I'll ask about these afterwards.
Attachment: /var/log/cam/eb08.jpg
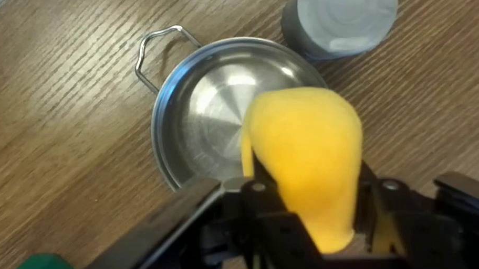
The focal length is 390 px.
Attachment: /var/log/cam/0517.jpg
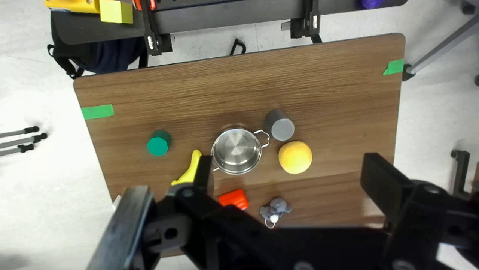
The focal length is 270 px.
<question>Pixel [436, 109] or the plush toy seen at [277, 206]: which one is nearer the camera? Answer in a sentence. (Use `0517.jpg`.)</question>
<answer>That's the plush toy seen at [277, 206].</answer>
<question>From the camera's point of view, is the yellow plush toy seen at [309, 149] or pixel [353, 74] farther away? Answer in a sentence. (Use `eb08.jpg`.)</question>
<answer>I think pixel [353, 74].</answer>
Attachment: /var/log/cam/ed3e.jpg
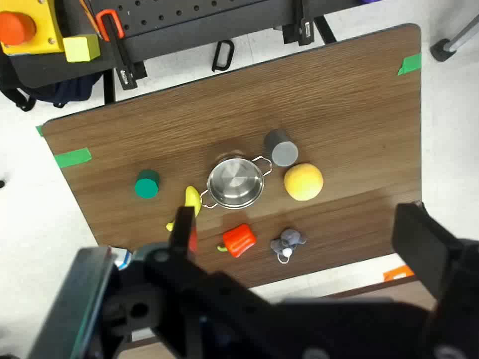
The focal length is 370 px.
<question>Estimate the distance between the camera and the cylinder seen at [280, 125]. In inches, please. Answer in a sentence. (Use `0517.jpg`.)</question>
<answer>The camera is 19.6 in from the cylinder seen at [280, 125].</answer>
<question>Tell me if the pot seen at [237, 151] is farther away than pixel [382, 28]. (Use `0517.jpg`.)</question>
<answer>No.</answer>
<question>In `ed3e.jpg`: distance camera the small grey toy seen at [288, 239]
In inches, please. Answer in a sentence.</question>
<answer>That's 27.9 in.</answer>
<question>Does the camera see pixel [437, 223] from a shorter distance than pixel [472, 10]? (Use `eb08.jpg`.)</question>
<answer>Yes.</answer>
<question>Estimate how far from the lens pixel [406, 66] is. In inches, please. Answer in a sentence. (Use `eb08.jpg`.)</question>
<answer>The camera is 9.2 in from pixel [406, 66].</answer>
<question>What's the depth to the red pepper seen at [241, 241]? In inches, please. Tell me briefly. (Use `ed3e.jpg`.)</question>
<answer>About 27.5 in.</answer>
